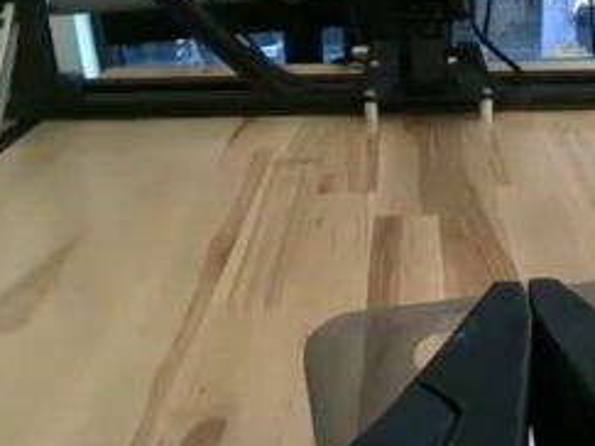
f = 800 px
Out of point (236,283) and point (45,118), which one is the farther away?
point (45,118)
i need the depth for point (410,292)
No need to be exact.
roughly 454 mm
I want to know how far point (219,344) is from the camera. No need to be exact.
roughly 426 mm
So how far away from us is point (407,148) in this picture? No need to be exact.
roughly 660 mm
